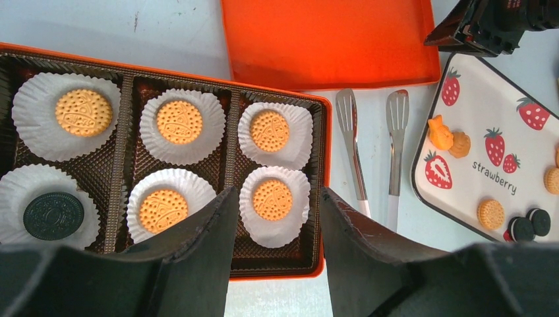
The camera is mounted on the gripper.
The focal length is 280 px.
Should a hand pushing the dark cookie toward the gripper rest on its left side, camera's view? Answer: Yes.
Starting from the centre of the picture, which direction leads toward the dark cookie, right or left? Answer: Left.
